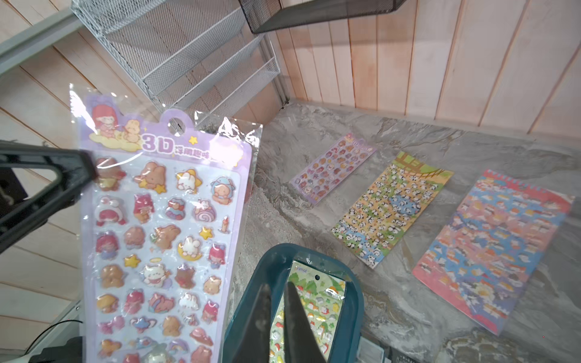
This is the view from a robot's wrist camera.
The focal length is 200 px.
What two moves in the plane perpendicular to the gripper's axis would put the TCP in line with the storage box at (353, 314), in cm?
right by 10.8, then down by 20.9
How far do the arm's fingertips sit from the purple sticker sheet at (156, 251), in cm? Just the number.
9.2
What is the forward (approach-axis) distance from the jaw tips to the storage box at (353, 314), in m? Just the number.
0.121
